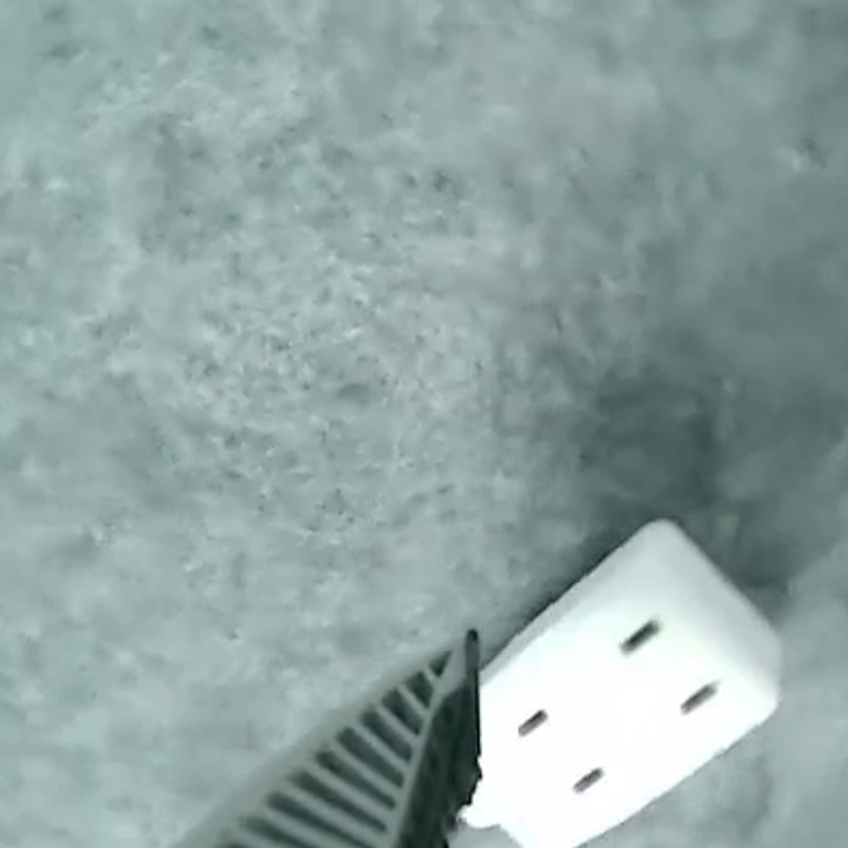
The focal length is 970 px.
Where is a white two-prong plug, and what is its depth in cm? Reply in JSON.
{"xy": [645, 673], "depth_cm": 13.1}
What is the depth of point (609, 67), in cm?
13.0
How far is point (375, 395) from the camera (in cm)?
14.4
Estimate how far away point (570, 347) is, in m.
0.139
